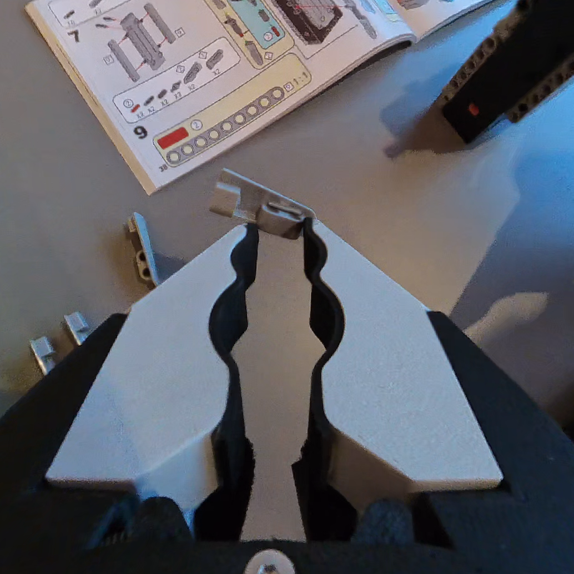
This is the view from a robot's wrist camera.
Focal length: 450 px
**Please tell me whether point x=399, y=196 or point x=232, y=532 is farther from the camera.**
Point x=399, y=196

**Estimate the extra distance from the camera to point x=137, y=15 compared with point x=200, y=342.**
150 mm

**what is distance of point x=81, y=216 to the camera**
218 mm

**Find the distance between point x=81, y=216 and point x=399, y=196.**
166 mm

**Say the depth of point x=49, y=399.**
77 mm

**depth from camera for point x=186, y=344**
88 mm

